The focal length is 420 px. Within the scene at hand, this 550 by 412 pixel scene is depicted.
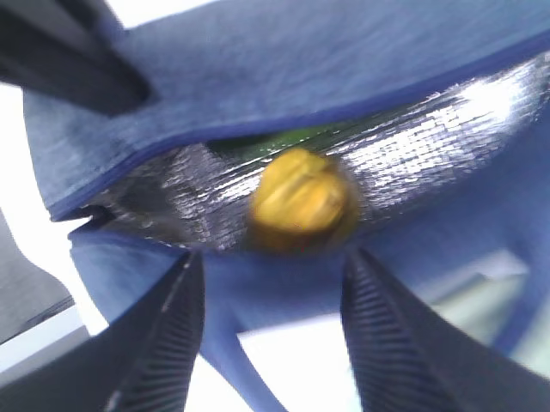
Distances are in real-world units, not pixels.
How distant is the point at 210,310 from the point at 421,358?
0.101 m

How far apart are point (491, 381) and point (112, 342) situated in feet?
0.203

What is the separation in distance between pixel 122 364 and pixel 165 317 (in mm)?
17

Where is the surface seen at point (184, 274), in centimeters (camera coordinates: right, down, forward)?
(-2.2, 2.0, 10.0)

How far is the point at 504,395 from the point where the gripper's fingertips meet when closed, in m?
0.071

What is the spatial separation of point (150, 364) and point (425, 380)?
45 mm

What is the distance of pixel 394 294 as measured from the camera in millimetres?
91

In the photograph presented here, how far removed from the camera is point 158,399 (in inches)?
3.07

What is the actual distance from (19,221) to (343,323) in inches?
13.17

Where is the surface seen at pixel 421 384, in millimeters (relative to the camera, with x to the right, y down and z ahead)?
(22, 30, 66)

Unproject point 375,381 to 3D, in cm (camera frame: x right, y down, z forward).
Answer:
(2.2, 4.2, 9.3)

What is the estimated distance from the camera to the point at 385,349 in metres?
0.085

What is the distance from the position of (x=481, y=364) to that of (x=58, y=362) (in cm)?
6.7

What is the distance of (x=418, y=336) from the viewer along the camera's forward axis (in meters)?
0.076

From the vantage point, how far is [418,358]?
70 millimetres

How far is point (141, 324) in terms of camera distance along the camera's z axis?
8.1cm

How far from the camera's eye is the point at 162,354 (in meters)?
0.081

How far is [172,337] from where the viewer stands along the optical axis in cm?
8.8

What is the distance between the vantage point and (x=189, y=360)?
104mm
